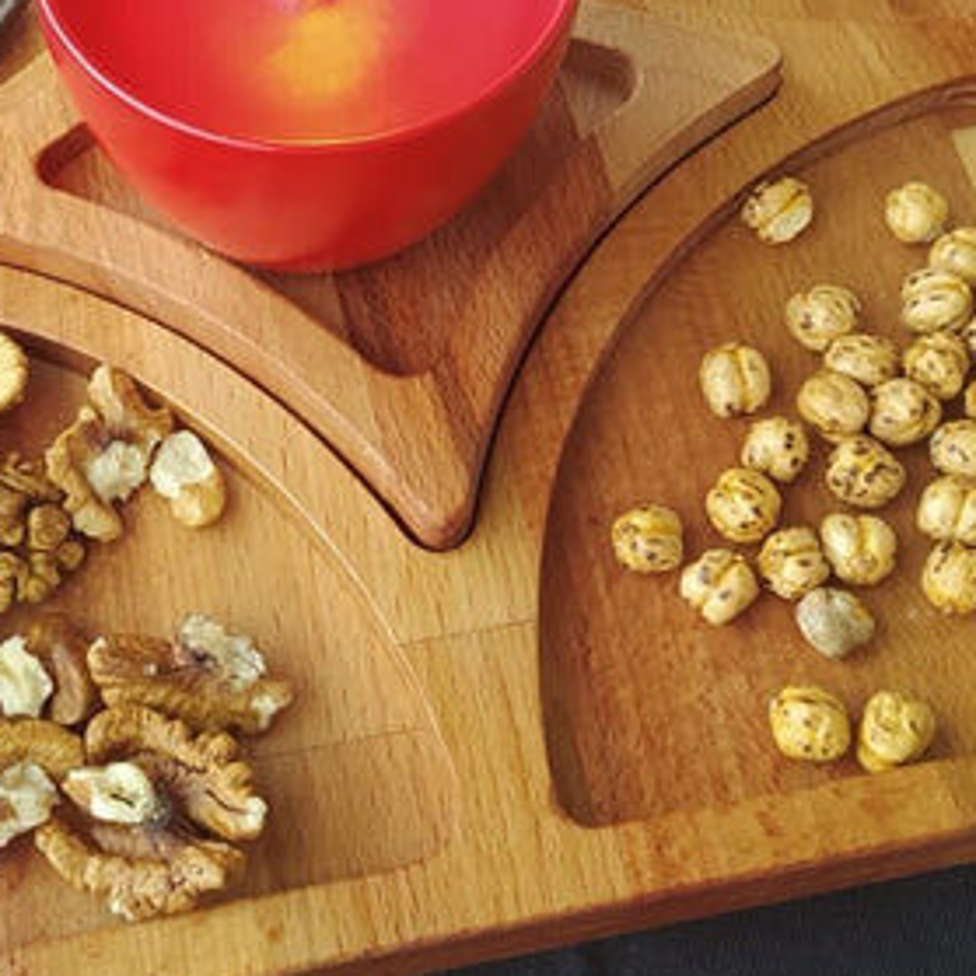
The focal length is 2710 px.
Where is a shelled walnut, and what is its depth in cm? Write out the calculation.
Pixel: (152, 813)
Opposite edges: (57, 872), (246, 757)
Apparent span = sqrt((246 - 57)^2 + (872 - 757)^2) = 221 px
True span ≈ 3.4 cm
Distance from the camera = focal length * true span / apparent span = 2710 * 3.4 / 221 = 41.7 cm
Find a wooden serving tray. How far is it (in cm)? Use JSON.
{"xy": [386, 648], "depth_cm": 43.5}
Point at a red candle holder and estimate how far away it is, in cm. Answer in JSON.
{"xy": [295, 19], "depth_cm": 43.2}
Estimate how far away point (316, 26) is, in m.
0.431
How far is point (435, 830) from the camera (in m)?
0.422
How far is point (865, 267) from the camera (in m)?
0.477
